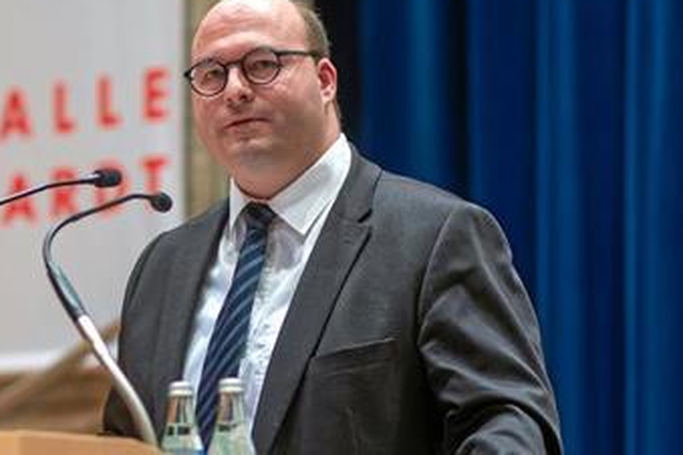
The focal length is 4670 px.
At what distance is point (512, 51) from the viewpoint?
986 centimetres

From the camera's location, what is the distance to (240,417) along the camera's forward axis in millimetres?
5074

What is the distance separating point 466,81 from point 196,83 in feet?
13.9

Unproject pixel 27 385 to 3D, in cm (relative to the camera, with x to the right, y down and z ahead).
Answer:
(-72, 36, 1065)

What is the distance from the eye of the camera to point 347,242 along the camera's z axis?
5571 millimetres

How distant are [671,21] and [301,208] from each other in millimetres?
3790

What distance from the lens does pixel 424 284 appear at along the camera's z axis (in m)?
5.44

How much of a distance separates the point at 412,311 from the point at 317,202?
1.23ft

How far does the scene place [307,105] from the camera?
5788 mm

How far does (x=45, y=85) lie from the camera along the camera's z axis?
35.8ft

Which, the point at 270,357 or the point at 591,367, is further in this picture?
the point at 591,367

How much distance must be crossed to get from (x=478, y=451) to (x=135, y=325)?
1036 millimetres

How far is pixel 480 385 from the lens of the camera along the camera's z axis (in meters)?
5.23

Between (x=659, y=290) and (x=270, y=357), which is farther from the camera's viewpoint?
(x=659, y=290)

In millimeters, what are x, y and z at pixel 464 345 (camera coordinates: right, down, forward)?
(140, 134, 5331)

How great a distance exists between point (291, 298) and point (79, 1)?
5280 mm

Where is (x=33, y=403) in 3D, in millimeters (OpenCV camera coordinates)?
(-712, 407, 10780)

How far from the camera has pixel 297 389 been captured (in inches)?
213

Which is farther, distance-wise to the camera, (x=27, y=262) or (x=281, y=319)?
(x=27, y=262)

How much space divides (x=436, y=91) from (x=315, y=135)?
167 inches

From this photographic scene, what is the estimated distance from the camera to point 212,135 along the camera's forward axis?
5.85 meters
